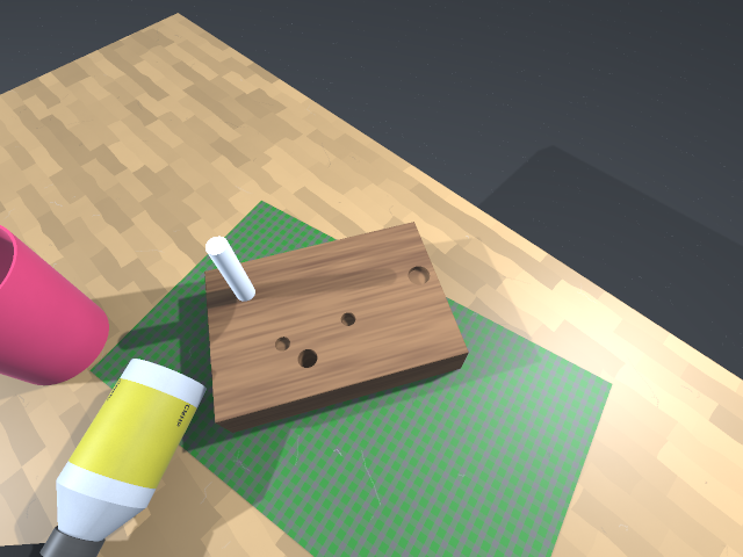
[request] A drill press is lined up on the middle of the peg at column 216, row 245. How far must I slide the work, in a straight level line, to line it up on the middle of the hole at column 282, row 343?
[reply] 5.6cm.
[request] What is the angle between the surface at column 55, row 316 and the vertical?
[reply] 3 deg.
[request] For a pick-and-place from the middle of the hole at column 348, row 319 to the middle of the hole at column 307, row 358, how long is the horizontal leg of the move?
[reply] 4.2cm.
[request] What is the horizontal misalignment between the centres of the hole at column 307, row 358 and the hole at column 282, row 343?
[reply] 2.3cm.
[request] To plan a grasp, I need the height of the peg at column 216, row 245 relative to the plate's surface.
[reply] 6.6cm.
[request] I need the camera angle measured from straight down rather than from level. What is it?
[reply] 31 deg.
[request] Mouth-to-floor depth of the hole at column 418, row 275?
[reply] 0.5cm.
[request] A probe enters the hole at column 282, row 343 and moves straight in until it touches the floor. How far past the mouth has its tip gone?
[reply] 0.6cm.
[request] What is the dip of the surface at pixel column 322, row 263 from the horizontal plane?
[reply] 0 deg.
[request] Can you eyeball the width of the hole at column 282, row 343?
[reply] 1.1cm.
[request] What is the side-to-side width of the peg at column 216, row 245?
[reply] 1.5cm.
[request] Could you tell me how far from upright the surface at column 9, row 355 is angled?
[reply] 2 deg.
